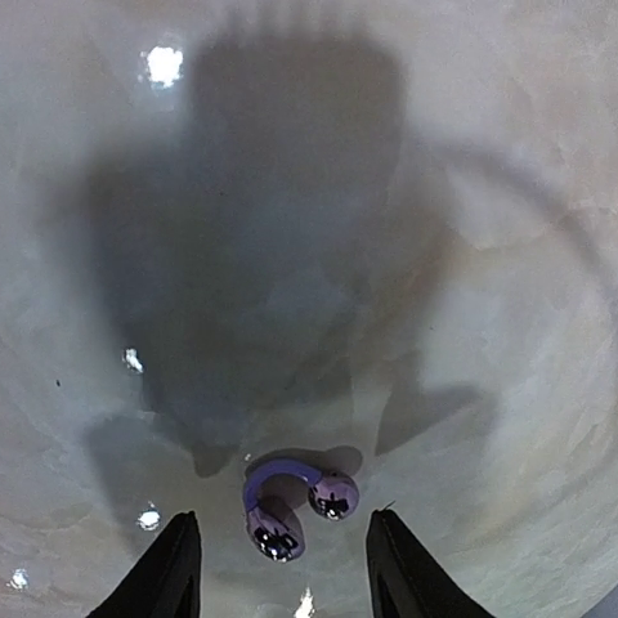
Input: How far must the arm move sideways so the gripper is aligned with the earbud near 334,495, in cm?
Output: right 1.3
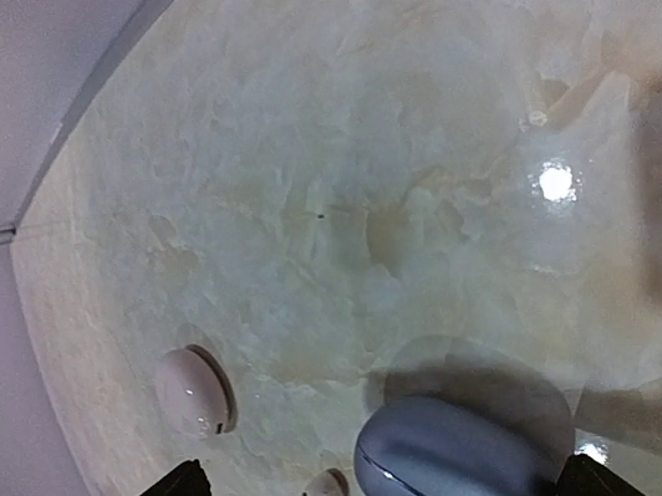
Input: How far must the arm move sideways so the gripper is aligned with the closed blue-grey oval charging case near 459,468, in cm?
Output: right 1.9
